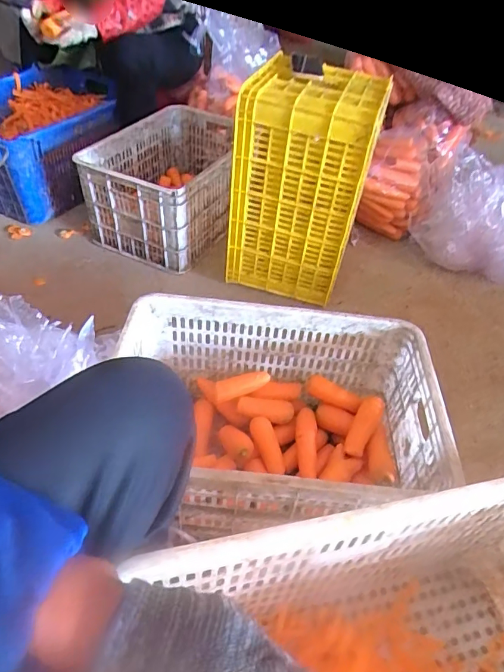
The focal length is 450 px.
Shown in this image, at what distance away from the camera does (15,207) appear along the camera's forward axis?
142.7cm

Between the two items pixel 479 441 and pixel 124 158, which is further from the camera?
pixel 124 158

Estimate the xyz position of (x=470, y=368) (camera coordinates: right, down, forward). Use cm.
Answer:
(60.3, 9.0, 125.0)

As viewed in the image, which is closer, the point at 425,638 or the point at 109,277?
the point at 425,638

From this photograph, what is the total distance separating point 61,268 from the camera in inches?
53.94

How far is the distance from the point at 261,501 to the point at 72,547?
0.390 meters

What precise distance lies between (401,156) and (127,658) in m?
1.406

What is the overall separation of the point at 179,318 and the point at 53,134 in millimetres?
831

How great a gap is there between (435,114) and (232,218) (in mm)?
906

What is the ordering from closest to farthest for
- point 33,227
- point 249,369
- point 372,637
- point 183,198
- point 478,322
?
1. point 372,637
2. point 249,369
3. point 183,198
4. point 478,322
5. point 33,227

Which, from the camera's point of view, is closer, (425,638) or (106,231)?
(425,638)

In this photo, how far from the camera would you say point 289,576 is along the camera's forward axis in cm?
58.9

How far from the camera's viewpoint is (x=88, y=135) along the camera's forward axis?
4.666 feet

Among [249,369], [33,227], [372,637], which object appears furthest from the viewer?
[33,227]

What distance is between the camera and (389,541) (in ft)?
1.902

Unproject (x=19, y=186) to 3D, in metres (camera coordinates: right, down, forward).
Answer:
(-0.717, -0.462, 1.395)

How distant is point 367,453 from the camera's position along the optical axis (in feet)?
2.807

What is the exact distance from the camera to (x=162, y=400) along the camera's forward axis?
0.432m

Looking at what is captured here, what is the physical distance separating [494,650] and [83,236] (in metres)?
1.395

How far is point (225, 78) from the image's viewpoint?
136.5cm

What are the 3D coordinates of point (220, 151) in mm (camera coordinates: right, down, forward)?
(-111, -645, 1583)

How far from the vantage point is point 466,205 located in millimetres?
1322

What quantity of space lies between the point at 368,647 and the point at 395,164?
120.5 centimetres
